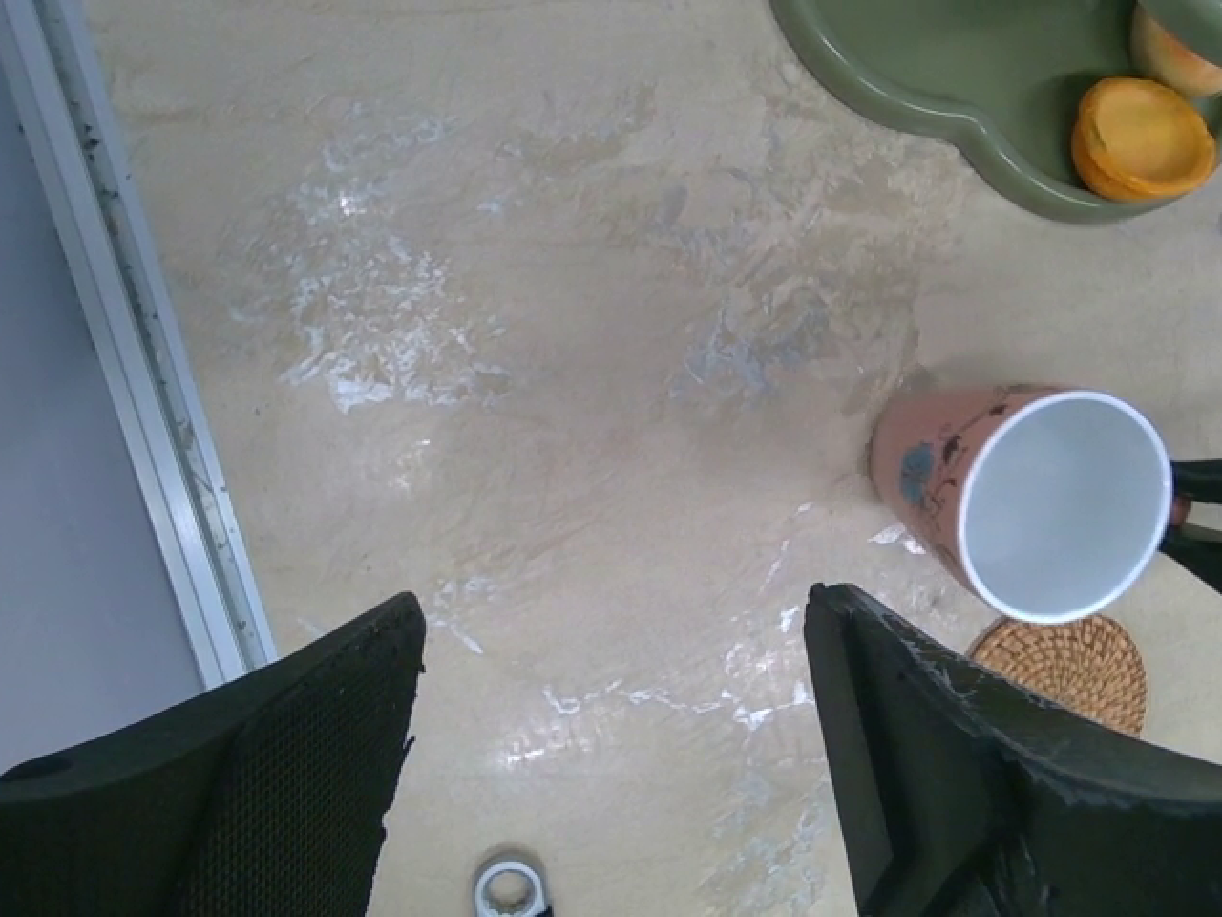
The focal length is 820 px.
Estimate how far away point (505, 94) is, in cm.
33.3
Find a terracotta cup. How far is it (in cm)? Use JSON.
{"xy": [1020, 469], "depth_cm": 33.1}
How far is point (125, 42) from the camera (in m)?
0.306
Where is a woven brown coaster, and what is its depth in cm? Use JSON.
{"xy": [1072, 660], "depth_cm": 40.1}
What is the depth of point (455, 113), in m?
0.330
